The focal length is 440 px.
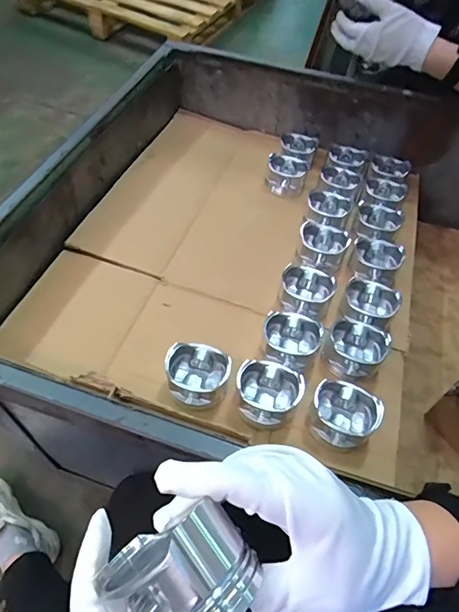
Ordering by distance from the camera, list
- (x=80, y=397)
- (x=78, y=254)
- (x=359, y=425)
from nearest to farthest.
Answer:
1. (x=80, y=397)
2. (x=359, y=425)
3. (x=78, y=254)

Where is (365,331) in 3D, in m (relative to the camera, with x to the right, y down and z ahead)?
(0.176, 0.033, 0.571)

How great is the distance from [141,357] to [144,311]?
7.1cm

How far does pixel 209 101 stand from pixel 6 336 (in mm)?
607

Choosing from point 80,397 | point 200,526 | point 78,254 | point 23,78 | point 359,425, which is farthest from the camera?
point 23,78

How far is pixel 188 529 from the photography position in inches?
9.13

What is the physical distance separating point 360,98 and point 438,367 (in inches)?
19.54

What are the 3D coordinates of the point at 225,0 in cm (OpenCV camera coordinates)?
(-1.6, -138.6, 200.4)

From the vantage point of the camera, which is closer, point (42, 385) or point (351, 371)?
point (42, 385)

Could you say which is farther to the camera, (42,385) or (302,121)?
(302,121)

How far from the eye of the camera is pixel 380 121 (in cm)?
79.5

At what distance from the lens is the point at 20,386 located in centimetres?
41.5

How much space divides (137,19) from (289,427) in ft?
6.577

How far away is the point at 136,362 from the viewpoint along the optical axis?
566 mm

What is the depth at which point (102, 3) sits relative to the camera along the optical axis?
2067 millimetres

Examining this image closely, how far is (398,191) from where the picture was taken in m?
0.771

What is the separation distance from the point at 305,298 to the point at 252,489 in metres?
0.388

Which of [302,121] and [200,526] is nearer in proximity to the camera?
[200,526]

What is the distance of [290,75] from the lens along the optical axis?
2.609 ft

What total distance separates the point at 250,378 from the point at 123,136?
0.484 meters

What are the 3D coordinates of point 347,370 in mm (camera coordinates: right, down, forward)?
(149, 81, 556)

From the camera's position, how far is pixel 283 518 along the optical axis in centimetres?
24.0

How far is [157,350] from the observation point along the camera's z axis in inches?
22.72
